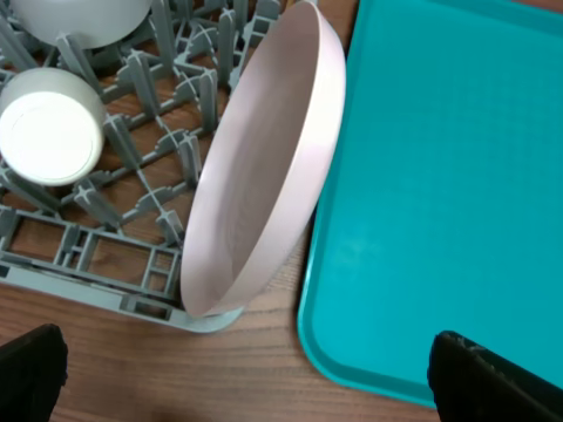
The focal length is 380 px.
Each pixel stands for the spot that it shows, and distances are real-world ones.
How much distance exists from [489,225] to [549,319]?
0.095 meters

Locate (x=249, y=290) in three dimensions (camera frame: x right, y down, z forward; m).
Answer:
(-0.015, 0.035, 0.167)

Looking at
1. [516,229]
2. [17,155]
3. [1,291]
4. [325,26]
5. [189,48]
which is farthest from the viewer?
[516,229]

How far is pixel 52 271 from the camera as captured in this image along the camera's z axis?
0.933ft

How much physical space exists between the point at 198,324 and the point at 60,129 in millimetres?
138

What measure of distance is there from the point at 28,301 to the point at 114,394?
101 millimetres

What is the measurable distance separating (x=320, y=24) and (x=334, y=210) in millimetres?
200

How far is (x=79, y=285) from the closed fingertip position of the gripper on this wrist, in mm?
149

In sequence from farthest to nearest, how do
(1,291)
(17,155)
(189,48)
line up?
(189,48), (1,291), (17,155)

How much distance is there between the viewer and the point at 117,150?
26.8 centimetres

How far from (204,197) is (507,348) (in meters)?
0.288

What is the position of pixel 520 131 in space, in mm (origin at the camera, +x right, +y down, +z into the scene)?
(238, -79, 400)

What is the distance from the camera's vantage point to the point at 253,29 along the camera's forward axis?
1.211ft

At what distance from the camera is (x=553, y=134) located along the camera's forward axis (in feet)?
1.332

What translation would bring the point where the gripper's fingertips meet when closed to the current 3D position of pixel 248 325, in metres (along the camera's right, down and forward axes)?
(-0.019, 0.060, 0.217)

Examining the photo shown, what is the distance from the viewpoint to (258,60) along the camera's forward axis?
252mm

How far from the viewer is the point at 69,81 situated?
9.52 inches

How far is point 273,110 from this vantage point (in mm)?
248

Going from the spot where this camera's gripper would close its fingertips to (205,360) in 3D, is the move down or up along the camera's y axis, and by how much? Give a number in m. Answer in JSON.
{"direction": "down", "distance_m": 0.086}

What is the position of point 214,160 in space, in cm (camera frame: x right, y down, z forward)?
(-5.1, -3.8, 28.2)

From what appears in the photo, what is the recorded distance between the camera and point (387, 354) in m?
0.323

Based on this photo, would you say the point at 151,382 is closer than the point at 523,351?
Yes

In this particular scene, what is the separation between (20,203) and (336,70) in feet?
0.933

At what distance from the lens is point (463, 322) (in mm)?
341

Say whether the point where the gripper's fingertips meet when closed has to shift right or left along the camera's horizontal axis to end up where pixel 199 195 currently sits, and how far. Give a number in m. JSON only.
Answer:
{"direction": "left", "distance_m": 0.052}

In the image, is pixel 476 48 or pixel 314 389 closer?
pixel 314 389
